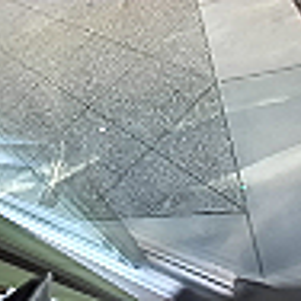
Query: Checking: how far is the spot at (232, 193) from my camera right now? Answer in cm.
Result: The camera is 117.4 centimeters from the spot at (232, 193).
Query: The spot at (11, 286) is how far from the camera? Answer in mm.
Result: I'd estimate 312 millimeters.
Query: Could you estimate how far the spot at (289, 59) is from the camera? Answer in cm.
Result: 147.4 centimeters or so.
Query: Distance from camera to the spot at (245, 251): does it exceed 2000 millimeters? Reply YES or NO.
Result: NO.
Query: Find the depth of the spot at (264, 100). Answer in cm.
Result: I'd say 140.4 centimeters.
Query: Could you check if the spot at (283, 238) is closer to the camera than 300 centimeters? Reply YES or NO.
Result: YES.
